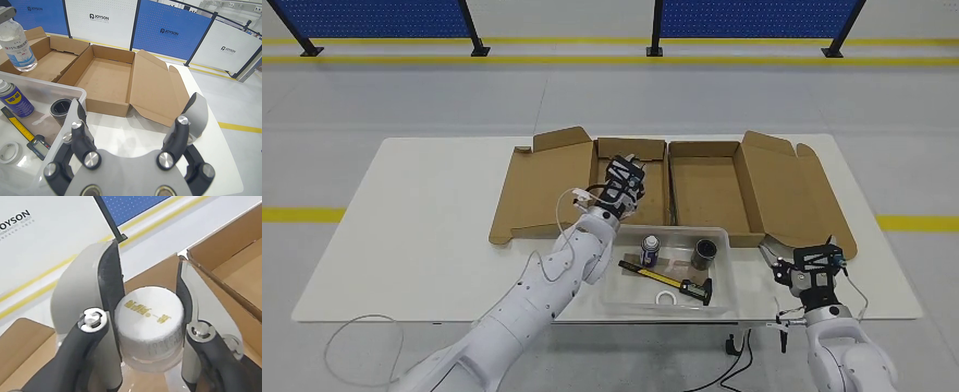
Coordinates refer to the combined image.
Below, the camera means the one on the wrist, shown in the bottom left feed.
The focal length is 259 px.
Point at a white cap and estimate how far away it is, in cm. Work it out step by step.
Location: (149, 319)
Edges: (149, 286), (149, 372)
Span in pixels = 372 − 286 = 86 px
True span ≈ 4.0 cm
Depth = focal length × true span / span in pixels = 259 × 4.0 / 86 = 12.0 cm
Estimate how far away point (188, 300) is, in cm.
11.5
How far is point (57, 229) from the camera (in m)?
2.26
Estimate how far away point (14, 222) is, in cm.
207.9
